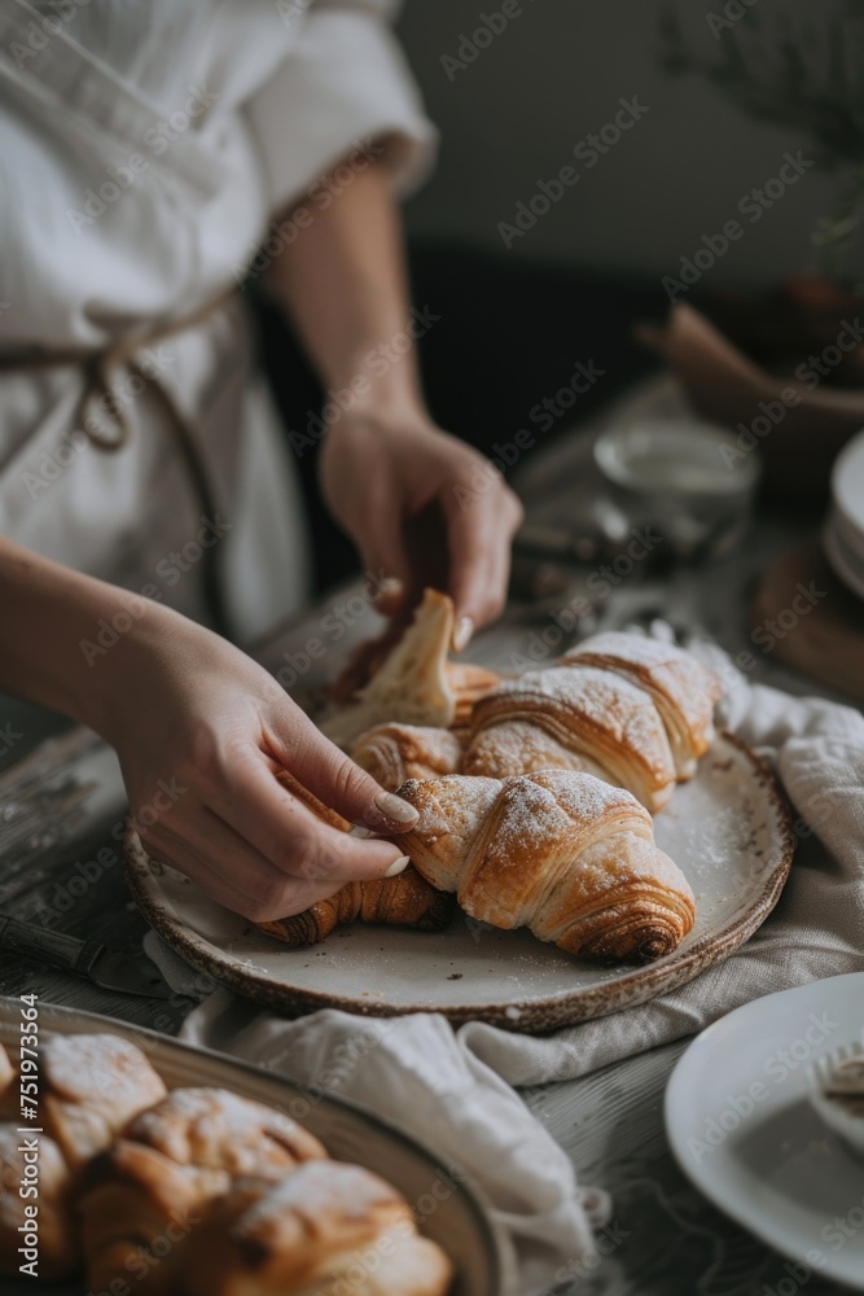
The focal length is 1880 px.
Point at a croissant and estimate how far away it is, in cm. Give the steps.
Pixel: (552, 861)
Edge pixels: (402, 793), (694, 915)
Size in the image = √((694 - 402)² + (915 - 793)²) = 316 px
Real size ≈ 12.9 cm
Depth = focal length × real size / size in the image = 1880 × 12.9 / 316 = 76.7 cm
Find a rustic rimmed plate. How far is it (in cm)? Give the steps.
Pixel: (485, 957)
Edge pixels: (189, 962), (785, 874)
Size in the image = √((785 - 189)² + (962 - 874)²) = 602 px
Real size ≈ 24.7 cm
Depth = focal length × real size / size in the image = 1880 × 24.7 / 602 = 77.1 cm
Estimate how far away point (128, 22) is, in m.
0.99
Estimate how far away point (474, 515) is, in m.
0.96
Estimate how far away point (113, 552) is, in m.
1.15
